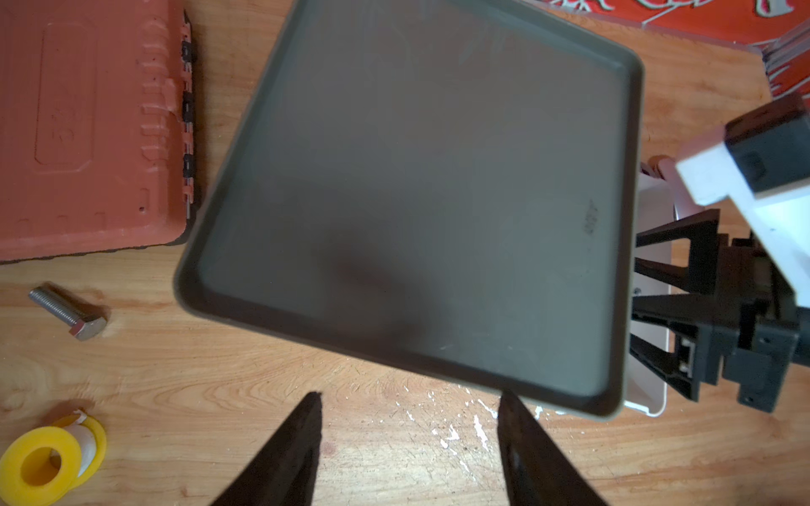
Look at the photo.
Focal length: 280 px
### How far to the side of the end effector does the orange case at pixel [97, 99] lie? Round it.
left 29 cm

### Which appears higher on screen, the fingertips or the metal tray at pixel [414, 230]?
the metal tray at pixel [414, 230]

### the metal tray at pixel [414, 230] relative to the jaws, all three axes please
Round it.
right 0 cm, then up 3 cm, then forward 6 cm

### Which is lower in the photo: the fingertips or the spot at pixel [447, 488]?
the spot at pixel [447, 488]

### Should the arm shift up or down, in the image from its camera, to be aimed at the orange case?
up

